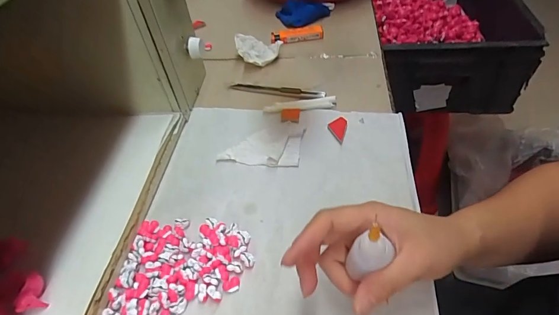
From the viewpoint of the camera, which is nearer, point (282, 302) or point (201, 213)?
point (282, 302)

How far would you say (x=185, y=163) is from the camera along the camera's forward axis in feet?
1.290

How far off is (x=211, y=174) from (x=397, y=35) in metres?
0.652

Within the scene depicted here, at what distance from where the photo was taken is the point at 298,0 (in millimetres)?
597

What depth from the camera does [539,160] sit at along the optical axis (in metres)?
1.068

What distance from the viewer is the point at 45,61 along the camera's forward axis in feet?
1.242

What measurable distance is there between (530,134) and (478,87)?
506mm

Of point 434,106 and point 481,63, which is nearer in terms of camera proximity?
point 481,63

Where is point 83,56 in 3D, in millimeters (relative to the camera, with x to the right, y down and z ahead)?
(-211, -109, 377)

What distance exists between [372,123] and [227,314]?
25.6 centimetres

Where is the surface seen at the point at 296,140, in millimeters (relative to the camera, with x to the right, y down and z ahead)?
(19, -19, 400)

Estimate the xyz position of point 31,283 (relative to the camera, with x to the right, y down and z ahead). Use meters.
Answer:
(-0.194, 0.099, 0.275)

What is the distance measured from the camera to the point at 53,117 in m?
0.419

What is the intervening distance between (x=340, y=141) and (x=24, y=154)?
1.249 feet

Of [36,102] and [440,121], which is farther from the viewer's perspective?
[440,121]

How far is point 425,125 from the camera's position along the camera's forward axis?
0.851 meters

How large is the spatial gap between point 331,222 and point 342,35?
15.40 inches

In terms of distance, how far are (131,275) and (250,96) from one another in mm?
264

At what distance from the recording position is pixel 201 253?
31.1cm

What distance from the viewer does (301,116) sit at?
16.68 inches

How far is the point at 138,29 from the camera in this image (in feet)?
1.143

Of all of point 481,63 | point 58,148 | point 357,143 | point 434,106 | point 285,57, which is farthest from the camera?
point 434,106

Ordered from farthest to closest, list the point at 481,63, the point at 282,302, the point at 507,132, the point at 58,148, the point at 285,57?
the point at 507,132 > the point at 481,63 > the point at 285,57 > the point at 58,148 > the point at 282,302
